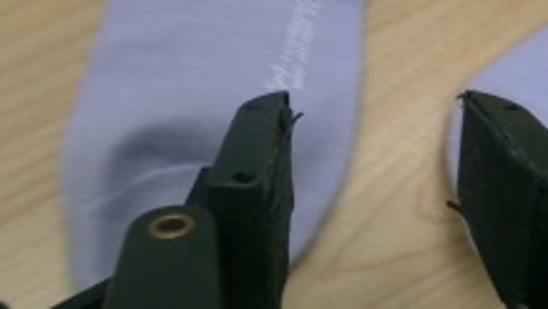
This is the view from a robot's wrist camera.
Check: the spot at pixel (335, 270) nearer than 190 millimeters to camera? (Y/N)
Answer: Y.
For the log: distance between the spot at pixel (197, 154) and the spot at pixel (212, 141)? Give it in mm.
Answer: 5
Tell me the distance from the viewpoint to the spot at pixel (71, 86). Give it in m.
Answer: 0.167
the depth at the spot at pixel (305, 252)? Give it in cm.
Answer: 14.8
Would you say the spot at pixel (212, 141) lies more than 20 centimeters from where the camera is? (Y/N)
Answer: N.
